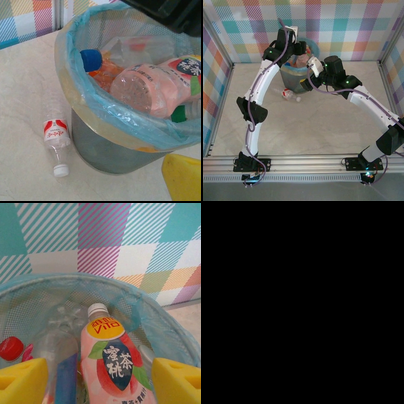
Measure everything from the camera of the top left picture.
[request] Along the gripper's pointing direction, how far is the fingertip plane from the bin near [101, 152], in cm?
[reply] 15.3
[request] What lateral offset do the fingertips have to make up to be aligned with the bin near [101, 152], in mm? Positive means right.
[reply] 40
